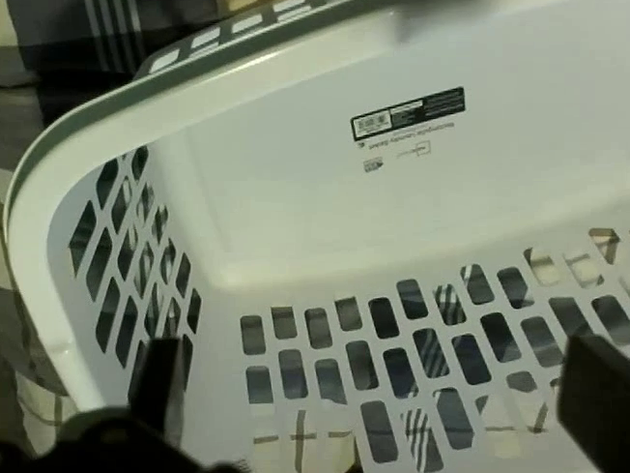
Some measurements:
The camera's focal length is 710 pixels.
- How far is the basket at pixel (510, 151) located from pixel (436, 470)?
- 30.3 cm.
- Is it pixel (339, 309) or pixel (436, 470) that's closer to the camera?
- Pixel (436, 470).
- depth of the basket at pixel (510, 151)
- 69.3 cm.
- how far away is pixel (245, 41) from the camera in this shot
- 34.3 cm.
- Report the depth value at pixel (340, 133).
- 64.7 cm.
- If I'm looking through this camera, how far away is pixel (247, 152)?
- 64.3 cm.
- how far away is pixel (194, 419) from the camera in this shot
- 61.5 cm.
